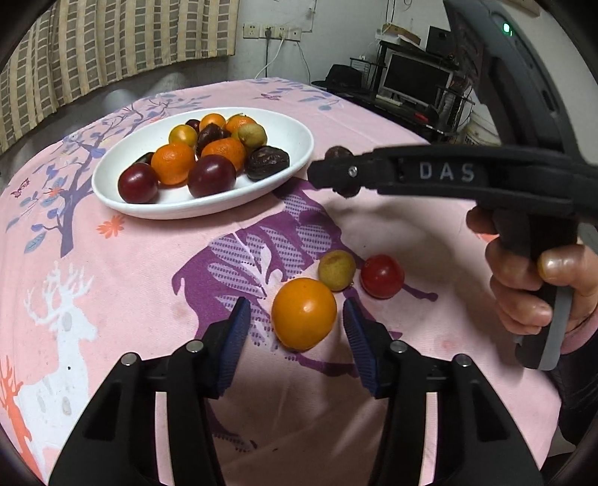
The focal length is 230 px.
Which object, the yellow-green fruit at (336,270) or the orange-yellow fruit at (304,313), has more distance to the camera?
Between the orange-yellow fruit at (304,313) and the yellow-green fruit at (336,270), the one that lies farther from the camera is the yellow-green fruit.
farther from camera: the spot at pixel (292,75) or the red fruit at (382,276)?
Given the spot at pixel (292,75) and the red fruit at (382,276), the farther one from the lens is the spot at pixel (292,75).
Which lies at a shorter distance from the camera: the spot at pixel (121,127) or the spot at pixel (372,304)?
Comparing the spot at pixel (121,127) and the spot at pixel (372,304), the smaller distance from the camera belongs to the spot at pixel (372,304).
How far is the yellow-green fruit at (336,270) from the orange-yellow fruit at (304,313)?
A straight line from the yellow-green fruit at (336,270) to the orange-yellow fruit at (304,313) would be 4.3 centimetres long.
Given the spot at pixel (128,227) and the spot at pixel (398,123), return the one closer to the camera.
Looking at the spot at pixel (128,227) and the spot at pixel (398,123), the camera sits closer to the spot at pixel (128,227).
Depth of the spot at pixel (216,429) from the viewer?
Relative to the camera, the spot at pixel (216,429) sits at a depth of 8.6 centimetres.
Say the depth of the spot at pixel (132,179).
The z-distance from the camera to the spot at pixel (132,179) is 15.0 centimetres.
